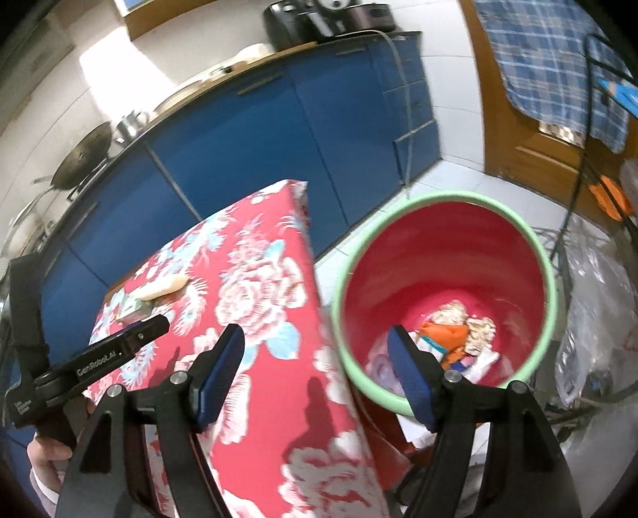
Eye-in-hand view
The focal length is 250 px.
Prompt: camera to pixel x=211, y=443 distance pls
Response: About 162mm.

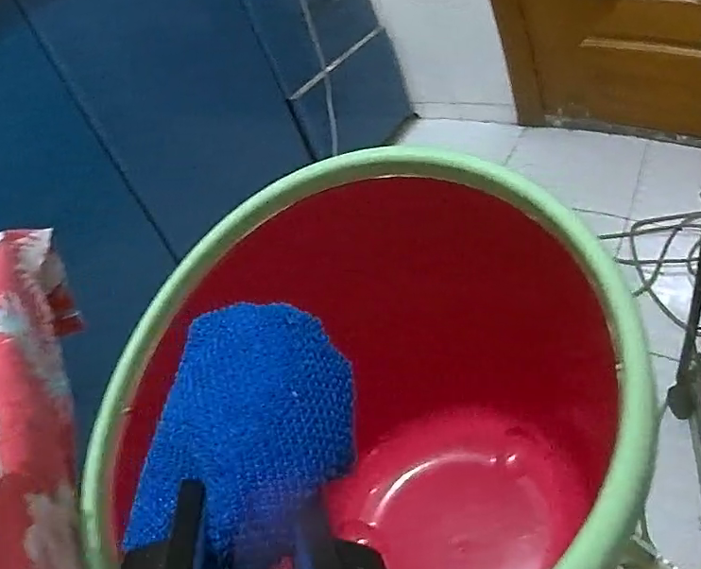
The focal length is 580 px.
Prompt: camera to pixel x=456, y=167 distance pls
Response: About 251mm.

